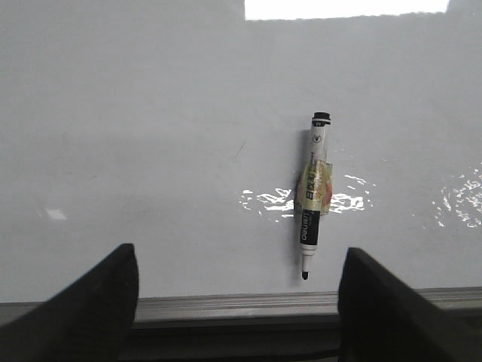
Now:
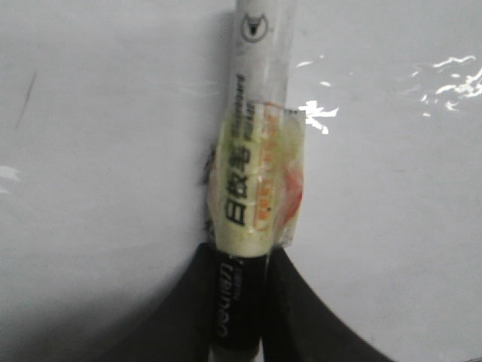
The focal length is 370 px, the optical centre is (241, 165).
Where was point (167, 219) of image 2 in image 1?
[277, 198]
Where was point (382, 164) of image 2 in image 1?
[362, 193]
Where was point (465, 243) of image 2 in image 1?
[396, 233]
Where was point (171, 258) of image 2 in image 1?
[276, 213]
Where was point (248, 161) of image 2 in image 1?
[314, 178]
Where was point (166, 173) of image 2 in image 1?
[280, 181]
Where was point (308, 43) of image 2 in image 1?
[338, 144]
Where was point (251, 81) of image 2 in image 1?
[315, 153]
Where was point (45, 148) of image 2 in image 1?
[242, 165]
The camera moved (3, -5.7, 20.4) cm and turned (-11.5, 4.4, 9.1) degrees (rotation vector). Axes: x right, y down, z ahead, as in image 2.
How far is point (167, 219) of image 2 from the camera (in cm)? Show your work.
In image 1: (277, 198)
Lens distortion: small
Without the rotation = (277, 198) rotated by (11.5, -4.4, -9.1) degrees = (247, 120)
Parallax in y = 120 - 219 = -99 px
Pixels from centre = 120 - 165 = -45 px
Depth = (focal length * move down - pixels from centre * move ahead) / parallax = (370 * (-5.7) - (-45) * 20.4) / (-99) = (-2109 - (-918)) / (-99) = -1191 / (-99) = 12.0 cm
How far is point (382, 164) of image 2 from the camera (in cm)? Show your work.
In image 1: (362, 193)
Lens distortion: small
Without the rotation = (362, 193) rotated by (11.5, -4.4, -9.1) degrees = (329, 102)
Parallax in y = 102 - 164 = -62 px
Pixels from centre = 102 - 165 = -63 px
Depth = (focal length * move down - pixels from centre * move ahead) / parallax = (370 * (-5.7) - (-63) * 20.4) / (-62) = (-2109 - (-1285.2)) / (-62) = -823.8 / (-62) = 13.3 cm
